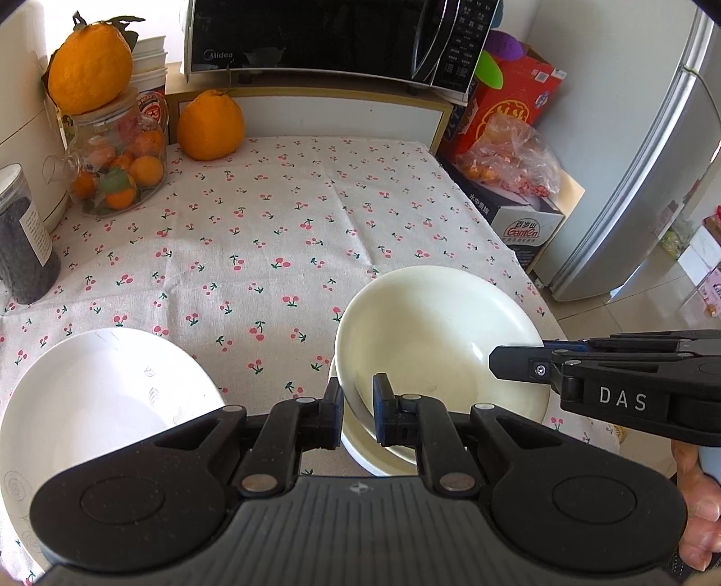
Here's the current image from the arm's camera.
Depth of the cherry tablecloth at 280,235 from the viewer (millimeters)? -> Approximately 292 mm.
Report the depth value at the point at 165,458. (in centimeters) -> 6.2 cm from the camera.
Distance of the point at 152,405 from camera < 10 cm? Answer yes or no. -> no
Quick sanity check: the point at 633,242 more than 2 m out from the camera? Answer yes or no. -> no
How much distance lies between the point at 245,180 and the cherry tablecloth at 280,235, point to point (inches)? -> Approximately 4.0 in.
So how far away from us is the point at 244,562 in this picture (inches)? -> Close to 1.5 in.
